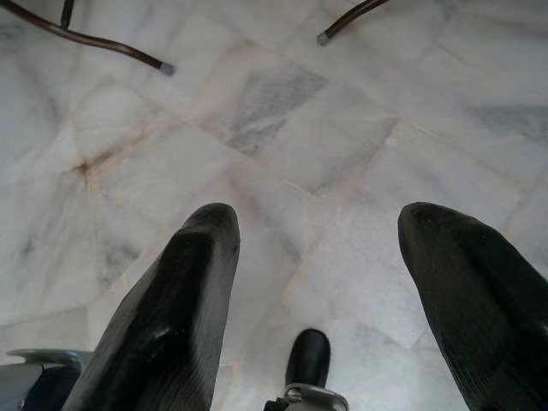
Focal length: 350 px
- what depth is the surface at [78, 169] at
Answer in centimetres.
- Somewhere near 81.4 cm.
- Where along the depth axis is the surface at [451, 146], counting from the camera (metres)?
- I'd say 0.704 m.
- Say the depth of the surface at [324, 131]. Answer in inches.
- Approximately 29.4 in.
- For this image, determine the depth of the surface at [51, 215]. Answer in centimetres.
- About 79.1 cm.
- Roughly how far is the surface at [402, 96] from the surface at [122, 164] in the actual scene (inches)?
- That's roughly 25.8 in.
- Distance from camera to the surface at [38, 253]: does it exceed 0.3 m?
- Yes
